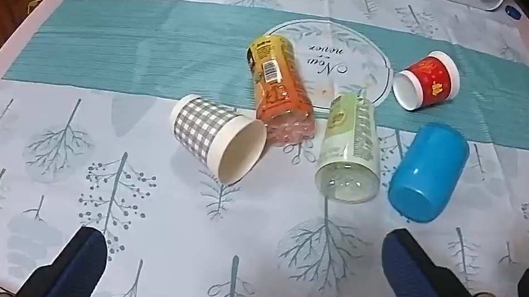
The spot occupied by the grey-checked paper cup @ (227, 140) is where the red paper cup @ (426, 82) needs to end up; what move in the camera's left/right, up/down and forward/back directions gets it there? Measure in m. left: 0.255 meters; down: 0.072 meters; back: 0.089 meters
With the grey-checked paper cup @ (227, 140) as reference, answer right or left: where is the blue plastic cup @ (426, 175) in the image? right
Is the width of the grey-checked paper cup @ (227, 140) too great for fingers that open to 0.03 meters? yep
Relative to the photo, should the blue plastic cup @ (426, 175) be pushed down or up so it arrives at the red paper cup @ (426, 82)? up
